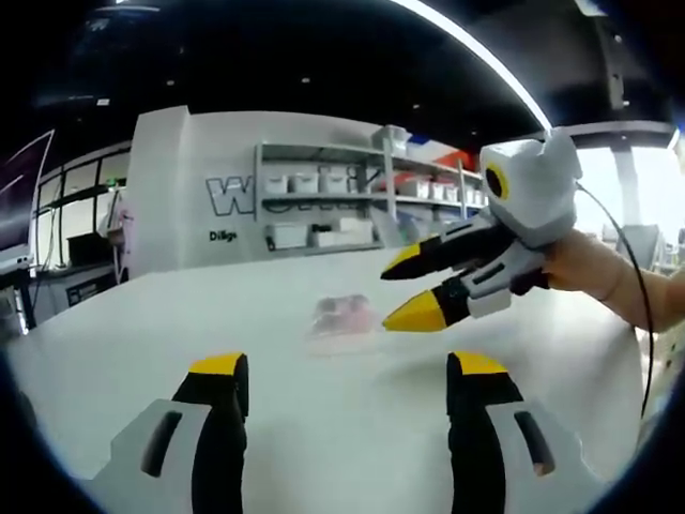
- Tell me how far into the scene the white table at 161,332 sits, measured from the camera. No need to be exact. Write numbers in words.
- Two hundred fifty-four millimetres
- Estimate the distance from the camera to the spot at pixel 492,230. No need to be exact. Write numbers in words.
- One hundred seventy-three millimetres
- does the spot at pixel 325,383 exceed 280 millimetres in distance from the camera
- No
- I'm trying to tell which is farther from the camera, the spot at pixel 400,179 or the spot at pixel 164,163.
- The spot at pixel 400,179
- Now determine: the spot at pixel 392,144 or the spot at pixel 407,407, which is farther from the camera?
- The spot at pixel 392,144
